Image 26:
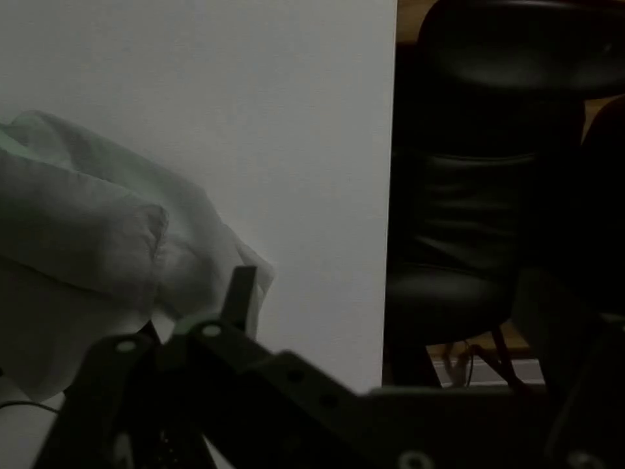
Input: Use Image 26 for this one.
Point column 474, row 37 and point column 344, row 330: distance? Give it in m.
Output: 0.406 meters
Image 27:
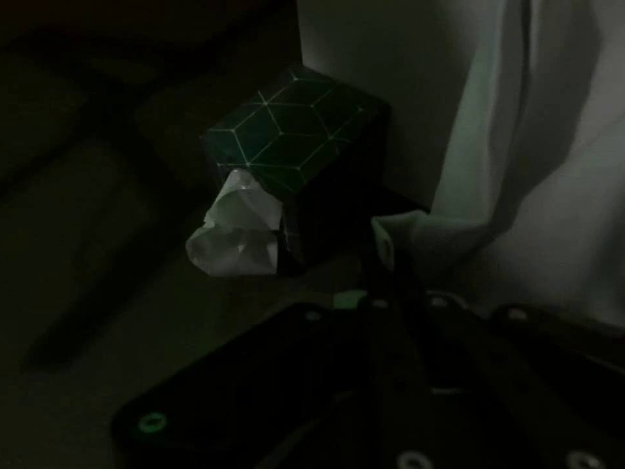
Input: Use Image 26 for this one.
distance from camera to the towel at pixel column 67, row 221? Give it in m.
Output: 0.409 meters
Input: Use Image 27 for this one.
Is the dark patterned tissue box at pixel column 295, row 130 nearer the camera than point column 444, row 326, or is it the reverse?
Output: point column 444, row 326
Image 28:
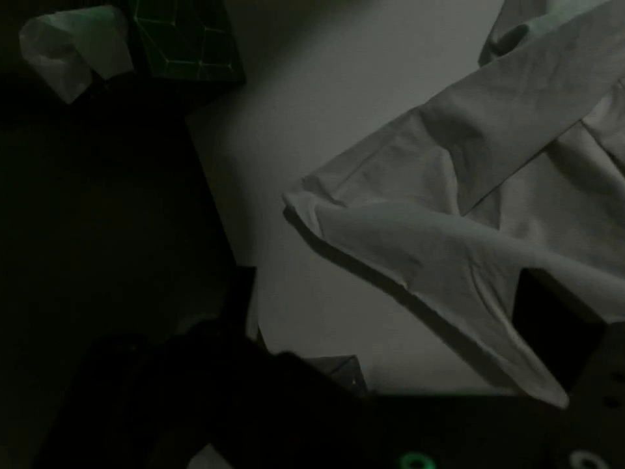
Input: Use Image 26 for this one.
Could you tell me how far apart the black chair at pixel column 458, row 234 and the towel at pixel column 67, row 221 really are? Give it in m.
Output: 0.632 meters
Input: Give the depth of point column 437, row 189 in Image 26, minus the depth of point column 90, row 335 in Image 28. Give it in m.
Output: 0.354 meters
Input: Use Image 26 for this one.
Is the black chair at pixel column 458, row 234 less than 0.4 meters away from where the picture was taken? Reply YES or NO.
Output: NO
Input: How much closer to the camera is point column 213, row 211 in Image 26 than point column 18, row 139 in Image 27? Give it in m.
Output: 0.172 meters
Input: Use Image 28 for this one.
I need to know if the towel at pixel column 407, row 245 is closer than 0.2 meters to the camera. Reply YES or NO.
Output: NO
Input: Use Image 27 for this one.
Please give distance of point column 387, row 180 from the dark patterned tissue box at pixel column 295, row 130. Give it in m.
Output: 0.139 meters
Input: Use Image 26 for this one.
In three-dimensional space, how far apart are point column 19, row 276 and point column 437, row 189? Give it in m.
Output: 0.612 meters
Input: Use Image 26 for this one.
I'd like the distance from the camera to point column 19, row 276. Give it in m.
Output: 0.475 meters
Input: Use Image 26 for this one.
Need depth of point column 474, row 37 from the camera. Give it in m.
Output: 0.620 meters
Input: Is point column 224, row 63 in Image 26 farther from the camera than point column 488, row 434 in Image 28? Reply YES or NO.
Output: YES
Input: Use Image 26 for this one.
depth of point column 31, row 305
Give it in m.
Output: 0.480 meters
